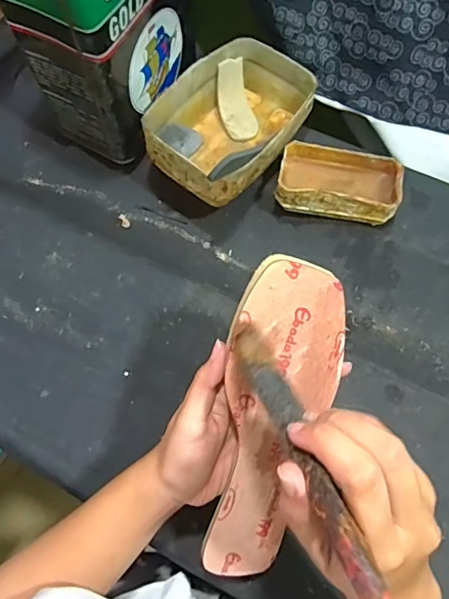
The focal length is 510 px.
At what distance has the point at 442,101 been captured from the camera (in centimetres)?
62.3

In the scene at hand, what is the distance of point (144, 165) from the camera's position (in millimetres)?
590

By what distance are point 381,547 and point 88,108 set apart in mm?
463

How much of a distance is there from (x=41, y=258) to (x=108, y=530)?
0.945ft

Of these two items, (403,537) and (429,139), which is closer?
(403,537)

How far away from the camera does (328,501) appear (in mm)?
203

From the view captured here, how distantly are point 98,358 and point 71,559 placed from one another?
185 mm

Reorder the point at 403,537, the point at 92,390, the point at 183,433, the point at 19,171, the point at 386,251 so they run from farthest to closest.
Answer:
the point at 19,171, the point at 386,251, the point at 92,390, the point at 183,433, the point at 403,537

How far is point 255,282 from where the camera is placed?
0.301 meters

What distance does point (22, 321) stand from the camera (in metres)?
0.497

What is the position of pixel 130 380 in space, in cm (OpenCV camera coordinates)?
(-8.7, 7.5, 47.2)

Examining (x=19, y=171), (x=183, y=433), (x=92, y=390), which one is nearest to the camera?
(x=183, y=433)

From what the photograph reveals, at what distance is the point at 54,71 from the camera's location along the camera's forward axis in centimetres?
47.9

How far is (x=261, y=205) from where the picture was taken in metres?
0.566

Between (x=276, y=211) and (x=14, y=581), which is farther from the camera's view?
(x=276, y=211)

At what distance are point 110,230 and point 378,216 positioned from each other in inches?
11.36

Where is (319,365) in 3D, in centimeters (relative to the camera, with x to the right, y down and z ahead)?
(6.3, 4.4, 33.5)

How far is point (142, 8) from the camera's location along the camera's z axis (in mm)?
442

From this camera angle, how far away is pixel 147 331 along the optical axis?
49.1 centimetres

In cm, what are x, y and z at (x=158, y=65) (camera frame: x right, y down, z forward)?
(-6.8, -24.2, 51.7)

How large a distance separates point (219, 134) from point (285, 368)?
35.2 centimetres

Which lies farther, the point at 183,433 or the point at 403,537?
the point at 183,433

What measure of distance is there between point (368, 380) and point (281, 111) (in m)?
0.328
